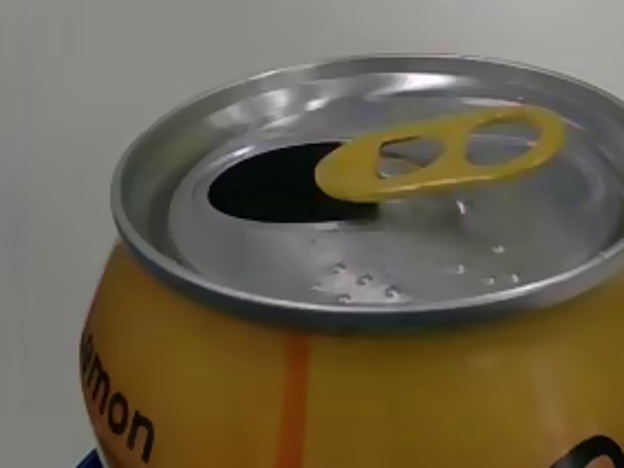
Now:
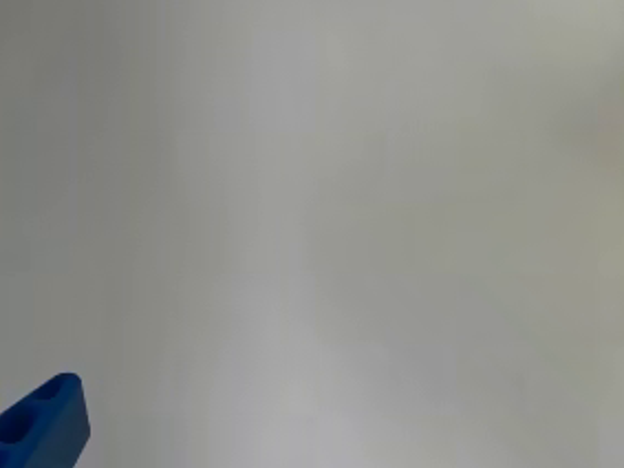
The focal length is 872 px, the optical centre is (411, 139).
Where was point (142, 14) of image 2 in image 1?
out of view
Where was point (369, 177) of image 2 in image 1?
out of view
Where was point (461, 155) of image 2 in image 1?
out of view
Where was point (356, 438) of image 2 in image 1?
out of view
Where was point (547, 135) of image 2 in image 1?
out of view
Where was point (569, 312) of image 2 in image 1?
out of view
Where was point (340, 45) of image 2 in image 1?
out of view
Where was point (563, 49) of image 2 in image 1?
out of view
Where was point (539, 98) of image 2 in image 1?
out of view
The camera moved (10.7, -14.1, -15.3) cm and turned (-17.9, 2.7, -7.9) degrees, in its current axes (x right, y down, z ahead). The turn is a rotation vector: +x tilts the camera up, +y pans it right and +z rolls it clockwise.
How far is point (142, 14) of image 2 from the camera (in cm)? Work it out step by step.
Match in image 1: out of view, so can't triangulate
Estimated depth ≈ 52.4 cm
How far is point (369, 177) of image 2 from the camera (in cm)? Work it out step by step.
Match in image 1: out of view, so can't triangulate
Estimated depth ≈ 48.6 cm
